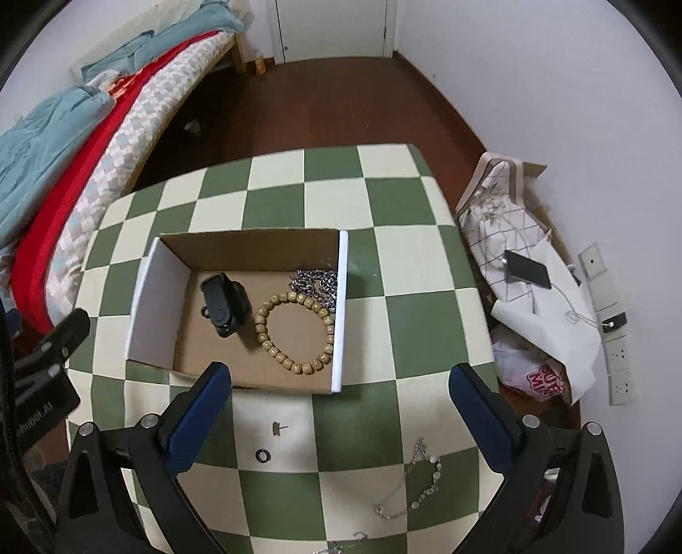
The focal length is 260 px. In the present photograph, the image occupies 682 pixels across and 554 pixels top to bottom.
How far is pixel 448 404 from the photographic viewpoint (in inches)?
8.27

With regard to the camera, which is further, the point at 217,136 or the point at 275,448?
the point at 217,136

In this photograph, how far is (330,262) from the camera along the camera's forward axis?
9.49 inches

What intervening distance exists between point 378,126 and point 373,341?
1137 millimetres

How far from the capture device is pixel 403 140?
0.996 metres

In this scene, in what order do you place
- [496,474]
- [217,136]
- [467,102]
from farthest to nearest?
[217,136]
[467,102]
[496,474]

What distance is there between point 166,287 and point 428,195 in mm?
315

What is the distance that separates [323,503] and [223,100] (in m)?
1.891

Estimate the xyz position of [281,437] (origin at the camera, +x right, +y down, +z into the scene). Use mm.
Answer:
(-51, 131, 203)

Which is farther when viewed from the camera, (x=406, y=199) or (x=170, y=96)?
(x=170, y=96)

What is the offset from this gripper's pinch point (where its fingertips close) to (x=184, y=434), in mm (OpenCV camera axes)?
(-50, 10, -66)

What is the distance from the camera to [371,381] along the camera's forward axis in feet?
0.727

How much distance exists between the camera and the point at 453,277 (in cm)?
25.8

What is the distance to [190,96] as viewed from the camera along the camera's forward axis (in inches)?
52.32

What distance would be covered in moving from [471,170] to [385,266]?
0.974m

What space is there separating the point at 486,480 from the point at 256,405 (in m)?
0.239

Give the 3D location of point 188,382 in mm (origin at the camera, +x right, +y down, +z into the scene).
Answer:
(-151, 93, 220)

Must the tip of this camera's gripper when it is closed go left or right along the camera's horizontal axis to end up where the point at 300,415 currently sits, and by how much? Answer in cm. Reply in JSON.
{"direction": "left", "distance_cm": 3.5}

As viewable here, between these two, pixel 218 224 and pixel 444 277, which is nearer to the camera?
pixel 444 277

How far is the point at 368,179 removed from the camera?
12.25 inches

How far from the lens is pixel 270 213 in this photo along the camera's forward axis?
0.962ft

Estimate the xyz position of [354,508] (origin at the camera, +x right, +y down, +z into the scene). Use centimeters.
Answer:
(1.4, 19.7, 17.5)

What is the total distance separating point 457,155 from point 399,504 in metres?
1.213

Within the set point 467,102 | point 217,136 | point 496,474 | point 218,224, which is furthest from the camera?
point 217,136

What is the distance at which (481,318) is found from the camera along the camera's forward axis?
24.0cm

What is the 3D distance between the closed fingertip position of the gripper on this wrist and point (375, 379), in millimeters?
107

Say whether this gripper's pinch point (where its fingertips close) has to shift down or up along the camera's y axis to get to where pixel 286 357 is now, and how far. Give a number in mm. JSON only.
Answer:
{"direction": "down", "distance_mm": 24}
